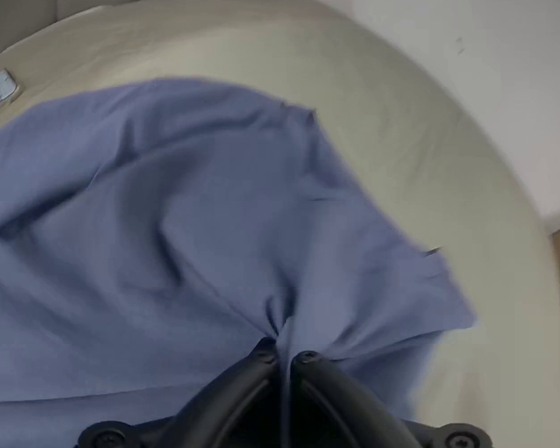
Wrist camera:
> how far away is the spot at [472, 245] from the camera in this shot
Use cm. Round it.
I'd estimate 27 centimeters.
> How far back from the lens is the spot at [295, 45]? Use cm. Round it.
I'd say 33 centimeters.
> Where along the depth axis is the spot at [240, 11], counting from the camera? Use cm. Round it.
Maybe 35 centimeters.
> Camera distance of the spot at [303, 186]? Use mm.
Depth: 188 millimeters.
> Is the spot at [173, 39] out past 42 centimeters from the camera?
Nope
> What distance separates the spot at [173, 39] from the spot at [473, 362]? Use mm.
492 millimeters
